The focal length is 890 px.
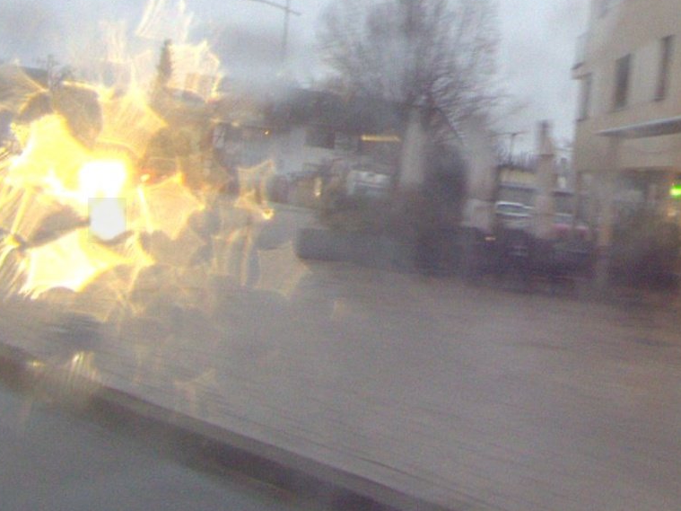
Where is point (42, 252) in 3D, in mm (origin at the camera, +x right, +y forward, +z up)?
(-4804, 15726, 77)

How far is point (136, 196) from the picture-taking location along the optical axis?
4938 cm

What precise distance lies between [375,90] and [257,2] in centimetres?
1634

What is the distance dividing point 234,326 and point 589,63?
23.2 m

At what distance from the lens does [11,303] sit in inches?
357

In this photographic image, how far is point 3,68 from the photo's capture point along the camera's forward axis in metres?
42.4

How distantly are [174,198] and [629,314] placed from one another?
128 ft

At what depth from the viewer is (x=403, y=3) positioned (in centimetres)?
2187

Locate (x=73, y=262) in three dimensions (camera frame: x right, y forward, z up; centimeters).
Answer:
(-393, 1431, -8)

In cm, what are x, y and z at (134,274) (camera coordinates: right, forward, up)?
(-274, 1281, -23)

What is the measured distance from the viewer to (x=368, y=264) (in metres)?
17.0

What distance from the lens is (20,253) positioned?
15328 mm

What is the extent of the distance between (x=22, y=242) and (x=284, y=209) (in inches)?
824

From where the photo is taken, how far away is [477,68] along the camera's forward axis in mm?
22107

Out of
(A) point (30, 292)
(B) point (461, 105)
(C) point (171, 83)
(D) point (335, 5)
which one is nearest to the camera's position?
(A) point (30, 292)

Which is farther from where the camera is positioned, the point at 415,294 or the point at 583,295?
the point at 583,295

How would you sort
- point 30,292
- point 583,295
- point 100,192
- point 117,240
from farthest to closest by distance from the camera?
1. point 100,192
2. point 117,240
3. point 583,295
4. point 30,292

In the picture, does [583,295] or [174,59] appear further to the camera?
[174,59]

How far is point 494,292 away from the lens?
14.6 metres

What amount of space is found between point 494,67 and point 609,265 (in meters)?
6.58

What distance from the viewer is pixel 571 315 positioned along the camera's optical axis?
39.5ft

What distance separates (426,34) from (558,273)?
26.7 feet

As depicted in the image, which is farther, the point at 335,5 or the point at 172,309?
the point at 335,5
